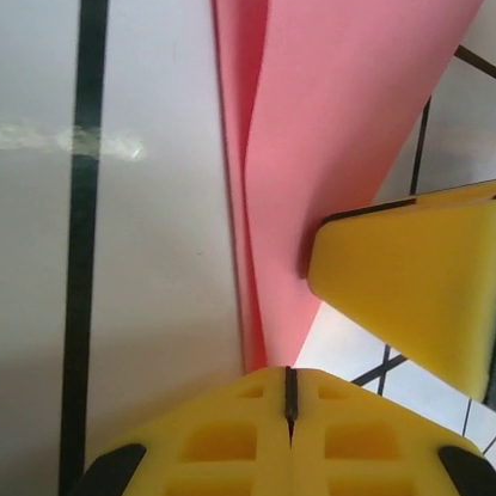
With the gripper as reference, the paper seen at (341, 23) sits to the right.
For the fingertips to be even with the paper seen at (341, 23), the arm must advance 3.6 centimeters.
